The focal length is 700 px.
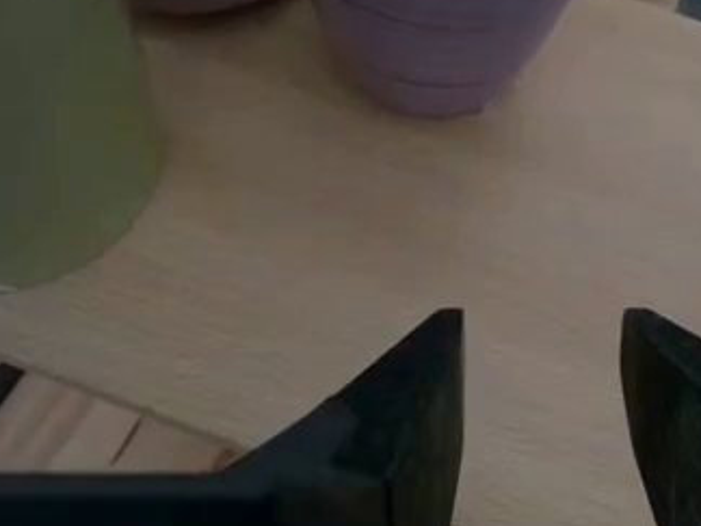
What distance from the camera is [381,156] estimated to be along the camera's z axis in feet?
0.71

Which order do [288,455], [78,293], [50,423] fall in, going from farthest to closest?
[50,423] > [78,293] > [288,455]

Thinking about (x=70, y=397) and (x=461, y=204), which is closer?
(x=461, y=204)

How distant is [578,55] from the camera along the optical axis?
237mm

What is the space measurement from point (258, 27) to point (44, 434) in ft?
0.69

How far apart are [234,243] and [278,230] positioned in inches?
0.48

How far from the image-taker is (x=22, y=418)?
1.140 ft

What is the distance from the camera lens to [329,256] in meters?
0.20

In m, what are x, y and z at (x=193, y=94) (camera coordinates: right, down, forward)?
(-0.048, -0.053, 0.230)

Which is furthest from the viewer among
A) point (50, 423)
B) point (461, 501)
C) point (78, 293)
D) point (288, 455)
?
point (50, 423)

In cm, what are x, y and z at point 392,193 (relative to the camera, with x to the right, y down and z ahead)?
(1.3, -2.1, 21.2)

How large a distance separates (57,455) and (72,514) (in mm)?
330

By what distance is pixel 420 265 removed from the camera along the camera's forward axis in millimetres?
200

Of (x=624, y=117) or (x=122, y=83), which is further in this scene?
(x=624, y=117)

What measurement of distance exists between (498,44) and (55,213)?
11.7 cm

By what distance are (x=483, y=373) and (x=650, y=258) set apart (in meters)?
0.06

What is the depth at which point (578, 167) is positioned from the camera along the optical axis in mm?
214

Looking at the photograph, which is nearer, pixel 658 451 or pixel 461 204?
pixel 658 451

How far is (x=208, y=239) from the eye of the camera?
0.21m

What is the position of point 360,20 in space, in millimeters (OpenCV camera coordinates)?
(3, -64, 184)

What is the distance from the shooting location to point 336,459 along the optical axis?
0.212ft

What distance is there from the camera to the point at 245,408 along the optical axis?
0.18 meters

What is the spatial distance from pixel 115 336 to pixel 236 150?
0.209 feet
